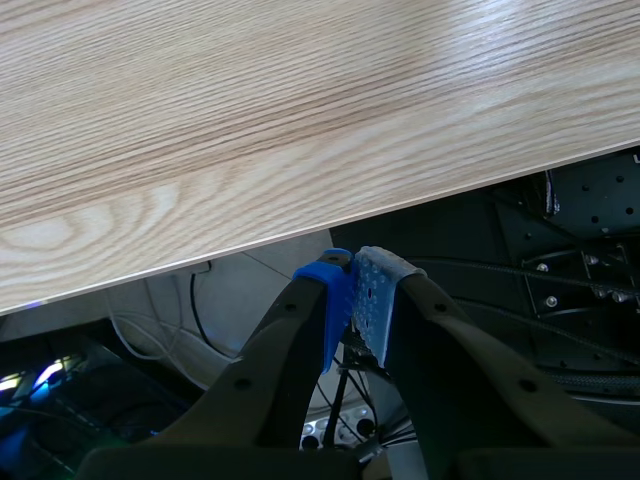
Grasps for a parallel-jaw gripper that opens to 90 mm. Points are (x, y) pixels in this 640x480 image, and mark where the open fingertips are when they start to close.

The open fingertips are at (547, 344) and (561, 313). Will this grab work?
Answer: Yes

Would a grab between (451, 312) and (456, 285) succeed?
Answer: No

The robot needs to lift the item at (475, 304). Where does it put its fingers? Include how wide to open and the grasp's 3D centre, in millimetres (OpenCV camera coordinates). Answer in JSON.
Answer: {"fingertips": [[537, 343], [543, 306]], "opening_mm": 31, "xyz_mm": [176, 63, 316]}

